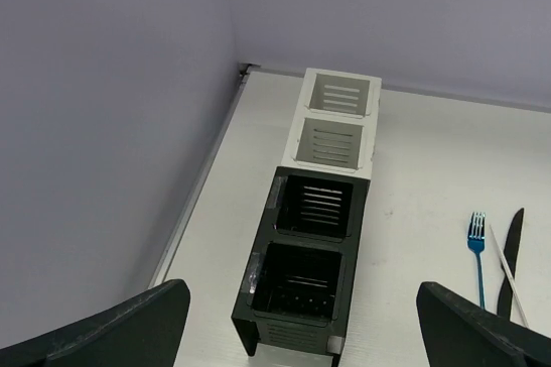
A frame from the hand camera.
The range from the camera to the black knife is 50.2 centimetres.
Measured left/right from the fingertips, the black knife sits 24.4 centimetres right.
